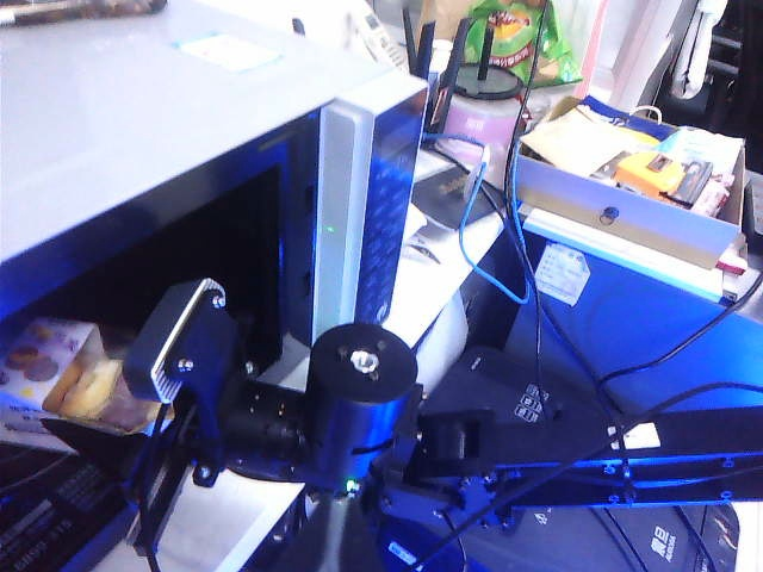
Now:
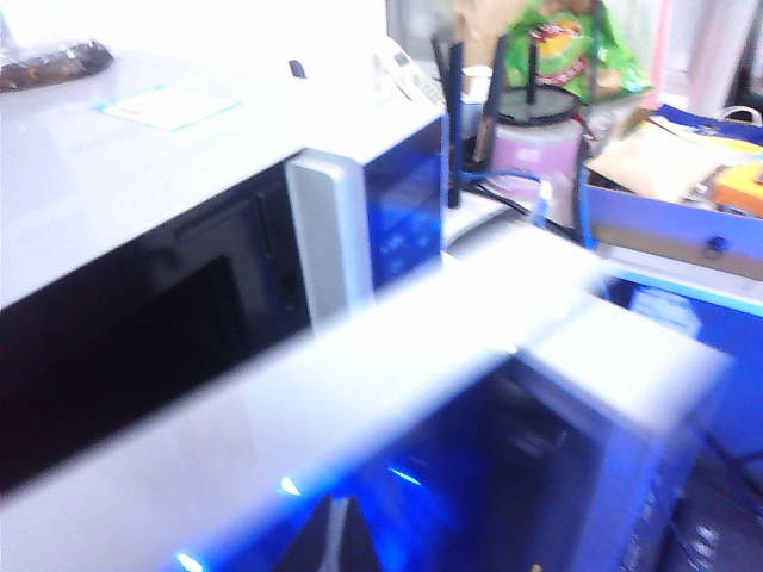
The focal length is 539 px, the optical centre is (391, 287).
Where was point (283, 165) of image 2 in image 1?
[321, 108]
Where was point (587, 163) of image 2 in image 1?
[521, 137]
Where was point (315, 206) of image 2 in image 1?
[337, 140]
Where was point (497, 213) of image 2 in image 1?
[444, 170]
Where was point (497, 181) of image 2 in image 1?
[446, 143]
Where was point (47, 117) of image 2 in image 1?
[138, 48]
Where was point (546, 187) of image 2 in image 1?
[486, 153]
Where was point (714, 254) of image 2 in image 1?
[607, 220]
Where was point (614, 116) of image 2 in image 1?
[548, 100]
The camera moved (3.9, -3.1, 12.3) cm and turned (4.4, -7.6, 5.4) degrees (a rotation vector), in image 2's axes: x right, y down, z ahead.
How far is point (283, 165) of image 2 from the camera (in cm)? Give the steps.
In image 1: (321, 108)
Lens distortion: small
With the camera's turn undone = (321, 108) rotated by (-4.4, 7.6, -5.4) degrees = (379, 158)
Parallax in x = 379 - 283 = 96 px
Pixels from centre = 379 - 391 = -12 px
Depth = (focal length · move right - pixels from centre · move ahead) / parallax = (539 · 3.9 - (-12) · 12.3) / 96 = (2102.1 - (-147.6)) / 96 = 2249.7 / 96 = 23.4 cm
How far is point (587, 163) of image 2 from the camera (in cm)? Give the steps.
In image 1: (521, 137)
Lens distortion: small
With the camera's turn undone = (521, 137) rotated by (-4.4, 7.6, -5.4) degrees = (583, 161)
Parallax in x = 583 - 587 = -4 px, too small to triangulate
Depth ≈ 64.6 cm
